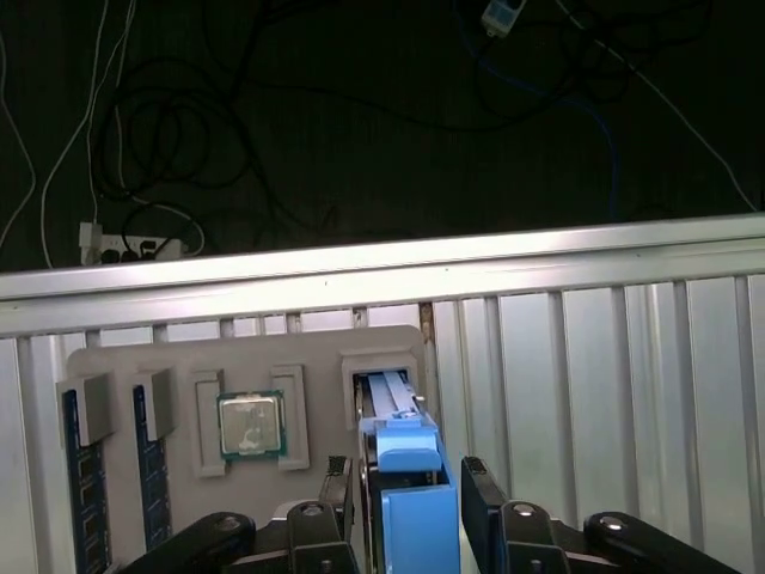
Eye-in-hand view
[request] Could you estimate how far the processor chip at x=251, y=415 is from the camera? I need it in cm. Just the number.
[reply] 26
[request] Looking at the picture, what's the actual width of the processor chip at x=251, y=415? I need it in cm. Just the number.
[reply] 3
